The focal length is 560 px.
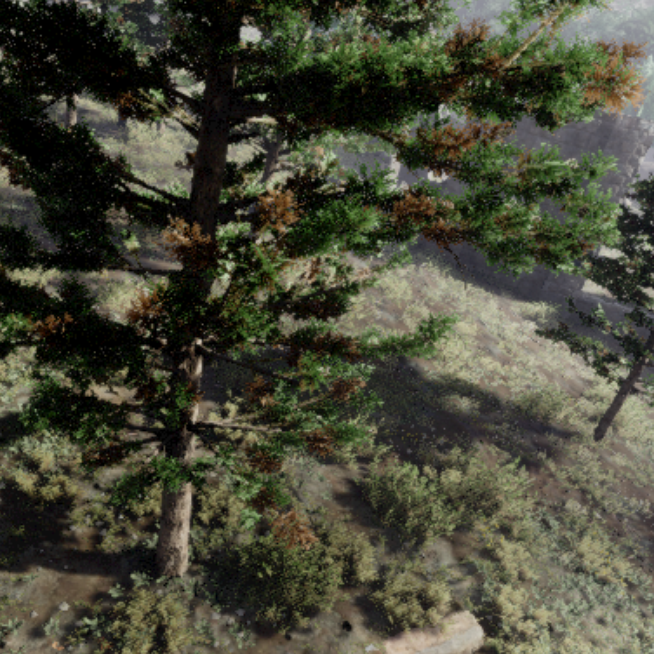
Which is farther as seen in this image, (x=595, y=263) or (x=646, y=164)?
(x=646, y=164)

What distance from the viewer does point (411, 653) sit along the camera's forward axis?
667 centimetres

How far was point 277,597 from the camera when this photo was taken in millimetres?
6710

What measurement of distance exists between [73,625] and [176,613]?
1.15m

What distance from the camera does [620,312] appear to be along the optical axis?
21.2 m

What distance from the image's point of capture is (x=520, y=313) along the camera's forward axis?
1980 cm

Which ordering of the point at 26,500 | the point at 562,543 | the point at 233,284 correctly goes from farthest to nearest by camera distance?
the point at 562,543, the point at 26,500, the point at 233,284

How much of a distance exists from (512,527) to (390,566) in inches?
105

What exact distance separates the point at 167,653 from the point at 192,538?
175cm

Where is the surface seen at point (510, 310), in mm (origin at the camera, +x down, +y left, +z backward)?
(-416, -6356, -19612)

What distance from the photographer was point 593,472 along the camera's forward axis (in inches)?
468

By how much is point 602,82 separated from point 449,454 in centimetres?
823

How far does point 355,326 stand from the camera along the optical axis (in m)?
15.2

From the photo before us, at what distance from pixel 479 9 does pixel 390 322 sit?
214 ft

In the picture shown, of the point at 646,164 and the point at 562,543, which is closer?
the point at 562,543

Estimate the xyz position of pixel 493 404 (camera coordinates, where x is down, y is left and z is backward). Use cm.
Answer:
(198, -408, -1353)

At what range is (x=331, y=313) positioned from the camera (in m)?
6.44

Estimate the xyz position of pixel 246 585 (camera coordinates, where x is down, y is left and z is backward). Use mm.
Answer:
(3470, 1083, -6978)

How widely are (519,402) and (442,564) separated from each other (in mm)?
6713

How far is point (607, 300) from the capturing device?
25001 mm

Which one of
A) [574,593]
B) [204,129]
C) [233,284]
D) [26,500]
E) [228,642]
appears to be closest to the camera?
[233,284]

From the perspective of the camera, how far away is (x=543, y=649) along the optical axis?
23.6ft
